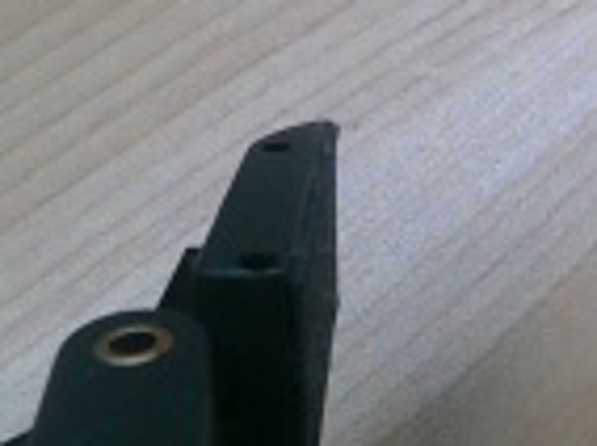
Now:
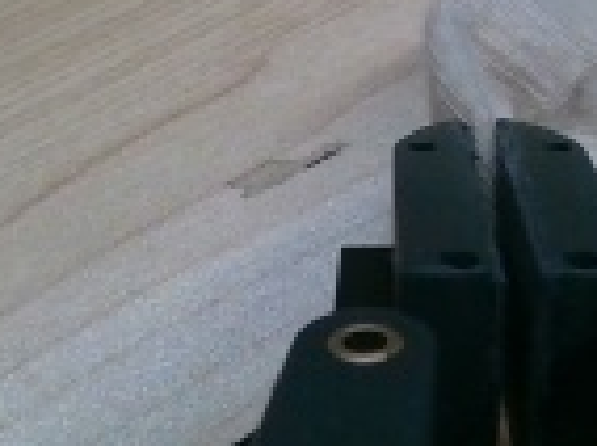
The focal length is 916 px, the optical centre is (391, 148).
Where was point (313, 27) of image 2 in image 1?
out of view
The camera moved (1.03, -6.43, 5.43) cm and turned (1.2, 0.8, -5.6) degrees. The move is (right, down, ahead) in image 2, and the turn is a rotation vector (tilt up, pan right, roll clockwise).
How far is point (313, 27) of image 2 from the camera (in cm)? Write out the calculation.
In image 1: out of view, so can't triangulate
Estimated depth ≈ 15.8 cm
